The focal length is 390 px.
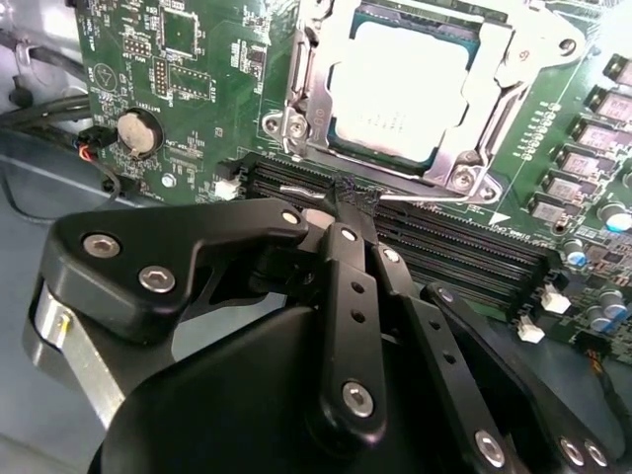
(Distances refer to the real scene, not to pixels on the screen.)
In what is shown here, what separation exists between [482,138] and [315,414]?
0.12 meters

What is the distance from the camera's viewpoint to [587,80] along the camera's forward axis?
0.13 metres

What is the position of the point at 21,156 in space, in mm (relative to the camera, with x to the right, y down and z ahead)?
(-170, -46, 224)

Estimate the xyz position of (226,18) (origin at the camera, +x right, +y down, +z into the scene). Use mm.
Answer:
(-34, -84, 150)

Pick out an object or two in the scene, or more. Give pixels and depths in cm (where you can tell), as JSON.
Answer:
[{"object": "cpu cover", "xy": [314, 69], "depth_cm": 14.5}, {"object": "thin wire lever", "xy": [297, 189]}, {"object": "green motherboard", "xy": [179, 59], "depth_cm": 16.6}]

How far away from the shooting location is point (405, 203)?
170 mm

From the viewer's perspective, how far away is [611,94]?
4.80 inches

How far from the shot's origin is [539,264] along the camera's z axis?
0.16m

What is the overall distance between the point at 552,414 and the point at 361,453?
4.8 cm

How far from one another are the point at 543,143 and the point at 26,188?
0.24m

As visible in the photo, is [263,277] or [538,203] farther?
[538,203]

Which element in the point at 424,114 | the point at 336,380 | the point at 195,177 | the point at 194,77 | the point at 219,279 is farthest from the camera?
the point at 195,177

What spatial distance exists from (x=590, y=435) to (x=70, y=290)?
10.8 centimetres

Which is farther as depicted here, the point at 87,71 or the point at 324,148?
the point at 87,71

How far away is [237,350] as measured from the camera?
0.07 m

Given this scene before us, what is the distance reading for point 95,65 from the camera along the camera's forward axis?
179 mm

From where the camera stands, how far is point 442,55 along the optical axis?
129 millimetres

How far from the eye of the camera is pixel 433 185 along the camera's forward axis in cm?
16.0
